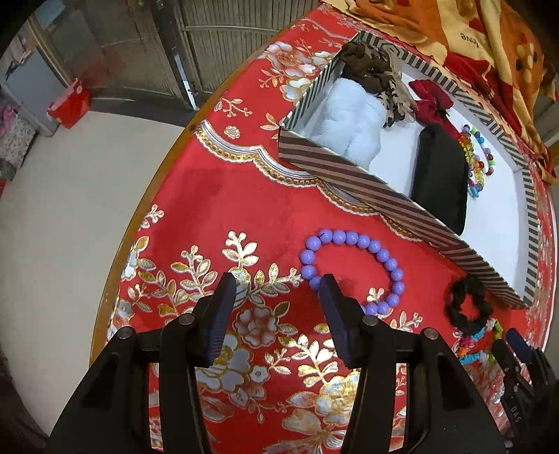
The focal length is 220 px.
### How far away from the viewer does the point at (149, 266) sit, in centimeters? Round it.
Approx. 13 cm

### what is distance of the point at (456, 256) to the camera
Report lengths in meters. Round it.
Approx. 0.13 m

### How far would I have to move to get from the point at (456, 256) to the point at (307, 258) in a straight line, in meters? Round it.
Approx. 0.13 m

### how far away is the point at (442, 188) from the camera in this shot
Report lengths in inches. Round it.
Approx. 5 in

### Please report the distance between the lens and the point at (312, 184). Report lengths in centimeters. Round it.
Approx. 15 cm

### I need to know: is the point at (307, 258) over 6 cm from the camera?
Yes

